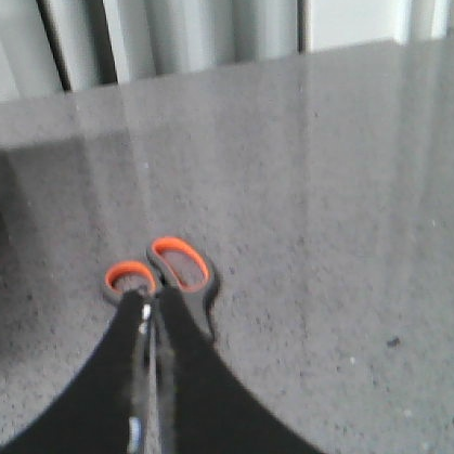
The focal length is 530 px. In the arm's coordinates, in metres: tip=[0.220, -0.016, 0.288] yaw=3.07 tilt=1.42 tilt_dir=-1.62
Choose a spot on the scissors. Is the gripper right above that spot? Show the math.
Scissors: at (163, 296)
Spot straight below the gripper: below the image
Offset right in the image ≈ 0.003 m
Offset up in the image ≈ -0.004 m
Image right, in the arm's axes = (cos(yaw), sin(yaw)) = (cos(3.07), sin(3.07)) = (-0.997, 0.072)
Image up, in the arm's axes = (-sin(yaw), cos(yaw)) = (-0.072, -0.997)
Move = offset right × image right + offset up × image up = 0.003 × (-0.997, 0.072) + (-0.004) × (-0.072, -0.997) = (-0.003, 0.004) m
Target = tip + move = (0.220, -0.016) + (-0.003, 0.004) = (0.217, -0.012) m
Distance to move = √((-0.003)² + 0.004²) = 0.005 m
Lined up (within 0.02 m)? 0.005 < 0.02, so yes
